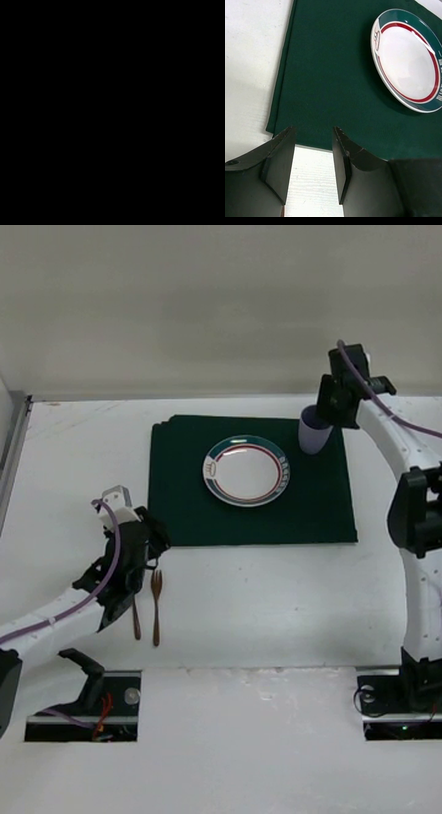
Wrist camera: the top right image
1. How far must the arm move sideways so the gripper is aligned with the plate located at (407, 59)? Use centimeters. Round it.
right: 17 cm
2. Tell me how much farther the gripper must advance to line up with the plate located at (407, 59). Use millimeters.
roughly 203 mm
